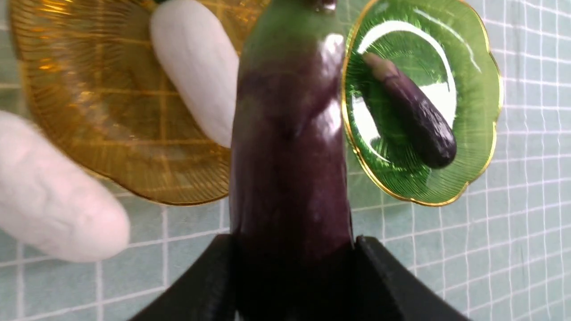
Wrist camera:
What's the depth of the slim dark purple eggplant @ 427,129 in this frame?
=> 43.0cm
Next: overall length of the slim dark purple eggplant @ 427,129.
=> 13.4cm
